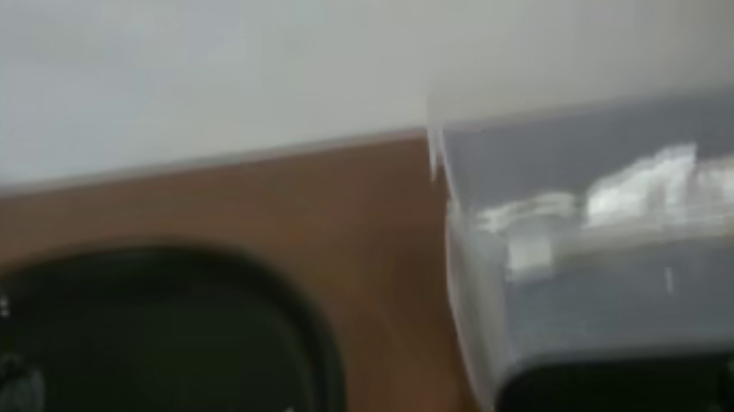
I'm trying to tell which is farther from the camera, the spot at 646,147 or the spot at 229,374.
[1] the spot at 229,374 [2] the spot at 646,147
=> [2] the spot at 646,147
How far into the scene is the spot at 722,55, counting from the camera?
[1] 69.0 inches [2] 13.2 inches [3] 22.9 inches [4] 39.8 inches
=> [3] 22.9 inches
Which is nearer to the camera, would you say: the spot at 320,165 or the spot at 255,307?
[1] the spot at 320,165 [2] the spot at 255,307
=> [2] the spot at 255,307
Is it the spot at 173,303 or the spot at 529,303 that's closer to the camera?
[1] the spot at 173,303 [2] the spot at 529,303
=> [2] the spot at 529,303
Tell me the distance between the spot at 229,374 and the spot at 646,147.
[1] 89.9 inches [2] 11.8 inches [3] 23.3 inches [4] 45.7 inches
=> [2] 11.8 inches
